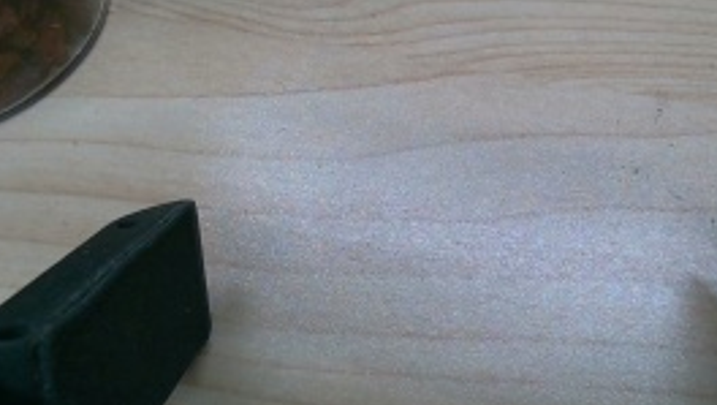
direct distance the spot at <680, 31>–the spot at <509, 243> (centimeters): 6
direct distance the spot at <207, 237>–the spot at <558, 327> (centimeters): 6
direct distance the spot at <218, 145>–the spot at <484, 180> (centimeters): 5
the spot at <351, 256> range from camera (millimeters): 104
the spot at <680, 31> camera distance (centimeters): 12
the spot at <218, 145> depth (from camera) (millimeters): 117
